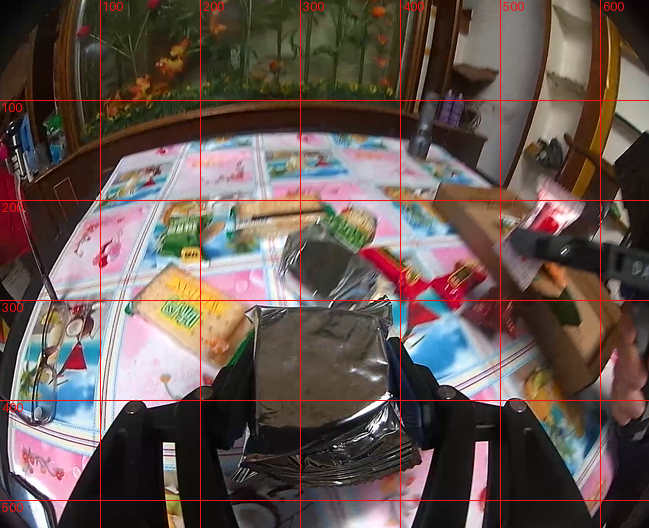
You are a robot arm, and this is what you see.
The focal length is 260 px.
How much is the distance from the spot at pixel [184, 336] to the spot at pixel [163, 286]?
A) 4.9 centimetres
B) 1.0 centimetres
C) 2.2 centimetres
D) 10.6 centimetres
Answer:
A
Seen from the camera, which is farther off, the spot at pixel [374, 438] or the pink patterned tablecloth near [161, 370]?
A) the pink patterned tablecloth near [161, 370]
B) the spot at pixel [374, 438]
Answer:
A
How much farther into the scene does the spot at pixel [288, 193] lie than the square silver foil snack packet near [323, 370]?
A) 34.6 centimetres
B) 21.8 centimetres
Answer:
B
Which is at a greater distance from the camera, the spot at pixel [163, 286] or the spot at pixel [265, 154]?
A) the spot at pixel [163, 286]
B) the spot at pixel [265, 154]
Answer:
B
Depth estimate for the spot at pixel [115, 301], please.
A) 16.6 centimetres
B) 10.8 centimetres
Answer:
A
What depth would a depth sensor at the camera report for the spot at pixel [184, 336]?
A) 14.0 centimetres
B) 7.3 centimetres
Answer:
A
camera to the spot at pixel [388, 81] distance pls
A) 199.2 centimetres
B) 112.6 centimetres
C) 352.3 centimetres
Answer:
B
